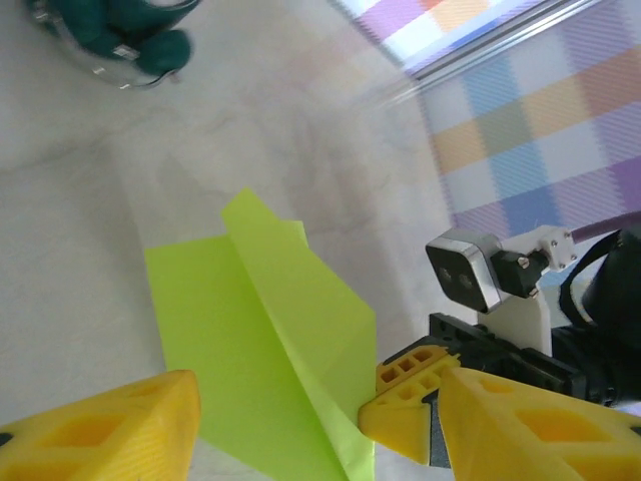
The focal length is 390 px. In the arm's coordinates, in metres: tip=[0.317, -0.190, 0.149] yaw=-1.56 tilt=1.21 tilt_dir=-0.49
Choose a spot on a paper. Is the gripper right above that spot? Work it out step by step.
Paper: at (274, 336)
Going straight down, the gripper lands at: (70, 419)
Offset right in the picture ≈ 0.072 m
Offset up in the picture ≈ 0.043 m
Picture right, in the arm's axes = (cos(yaw), sin(yaw)) = (cos(-1.56), sin(-1.56)) = (0.011, -1.000)
Picture up, in the arm's axes = (-sin(yaw), cos(yaw)) = (1.000, 0.011)
Move = offset right · picture right + offset up · picture up = 0.072 · (0.011, -1.000) + 0.043 · (1.000, 0.011) = (0.044, -0.072) m
Goal = tip + move = (0.317, -0.190) + (0.044, -0.072) = (0.361, -0.262) m
Length of the move = √(0.044² + (-0.072)²) = 0.084 m
Lined up (within 0.02 m)? 0.084 ≥ 0.02, so no
